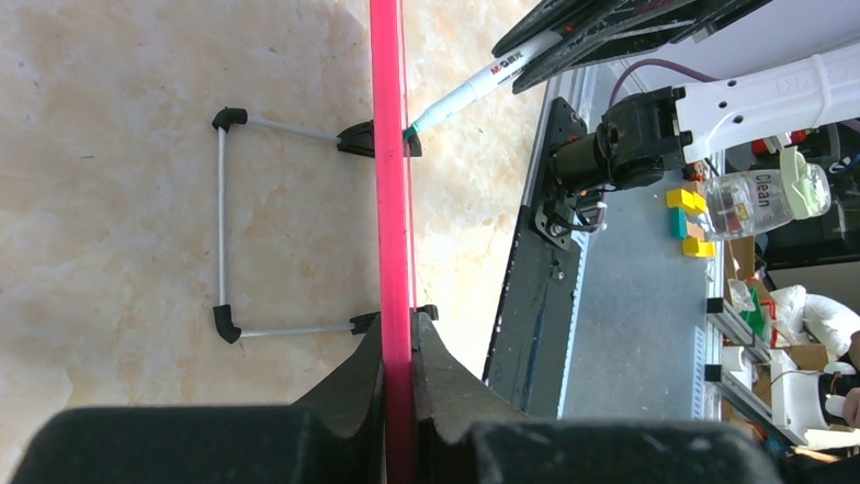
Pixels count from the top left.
Is the white marker inside 0.08 m of the manipulator's finger tips?
no
